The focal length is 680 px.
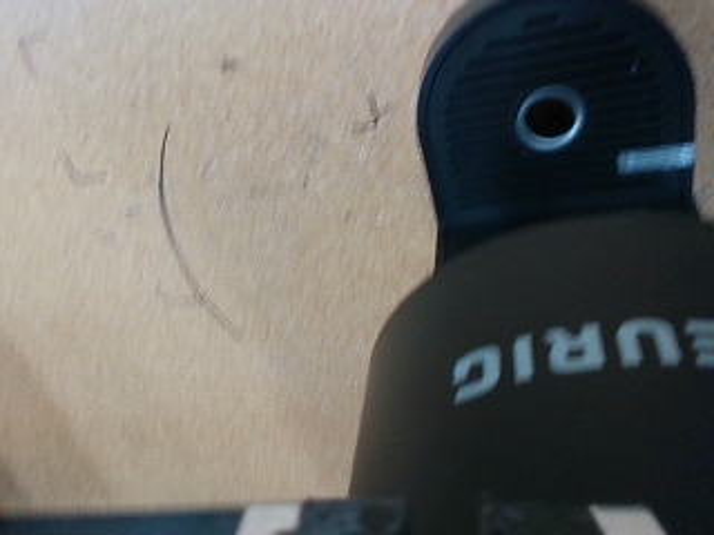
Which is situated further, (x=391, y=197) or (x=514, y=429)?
(x=391, y=197)

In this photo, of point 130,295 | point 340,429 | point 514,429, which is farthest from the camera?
point 340,429

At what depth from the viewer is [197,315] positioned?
448mm

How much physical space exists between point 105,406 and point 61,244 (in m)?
0.156

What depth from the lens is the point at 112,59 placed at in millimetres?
342

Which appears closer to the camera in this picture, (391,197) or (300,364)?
(391,197)

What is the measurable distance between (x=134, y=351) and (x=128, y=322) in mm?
28

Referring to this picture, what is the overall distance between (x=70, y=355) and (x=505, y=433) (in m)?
0.453

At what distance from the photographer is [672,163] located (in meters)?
0.306

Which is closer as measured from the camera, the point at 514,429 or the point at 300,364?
the point at 514,429

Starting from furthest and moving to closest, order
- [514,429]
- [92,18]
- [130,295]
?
[130,295]
[92,18]
[514,429]

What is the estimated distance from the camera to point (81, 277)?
44.0 centimetres

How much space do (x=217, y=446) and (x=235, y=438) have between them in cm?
2.1

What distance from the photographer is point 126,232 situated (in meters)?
0.412

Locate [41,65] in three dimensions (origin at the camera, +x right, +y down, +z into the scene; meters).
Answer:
(-0.167, -0.102, 0.350)

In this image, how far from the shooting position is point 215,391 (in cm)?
49.4

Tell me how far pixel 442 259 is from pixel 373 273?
0.084 metres

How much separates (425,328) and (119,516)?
57.4 centimetres

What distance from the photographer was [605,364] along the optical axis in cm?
10.6

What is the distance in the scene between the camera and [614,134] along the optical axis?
30.2cm

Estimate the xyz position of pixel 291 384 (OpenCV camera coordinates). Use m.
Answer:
(-0.054, 0.083, 0.479)

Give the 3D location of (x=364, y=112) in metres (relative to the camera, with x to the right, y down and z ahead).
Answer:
(-0.002, -0.077, 0.342)

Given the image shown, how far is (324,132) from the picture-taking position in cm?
35.3
